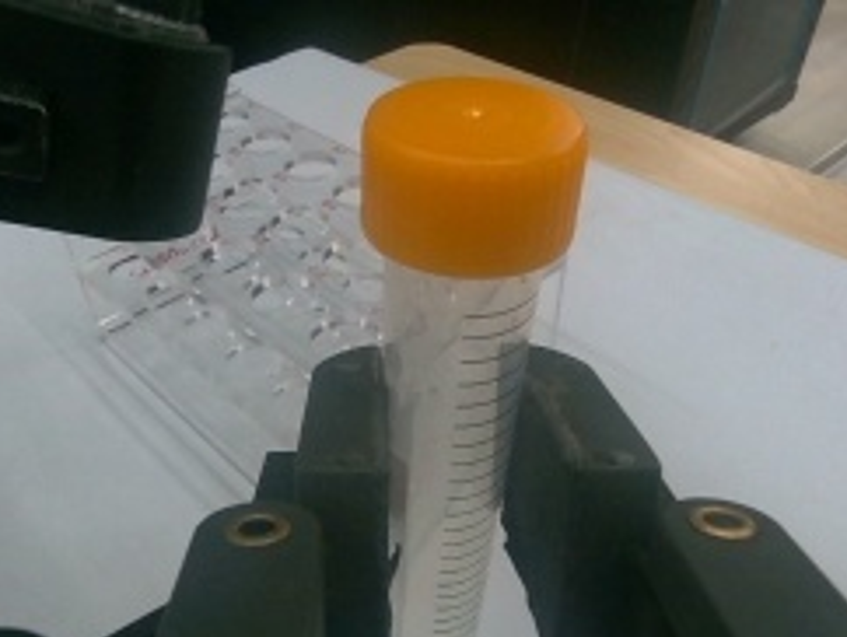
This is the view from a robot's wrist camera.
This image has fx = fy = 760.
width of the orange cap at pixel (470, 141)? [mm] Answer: I'd estimate 18 mm.
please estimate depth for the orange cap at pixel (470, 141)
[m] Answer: The camera is 0.059 m from the orange cap at pixel (470, 141).
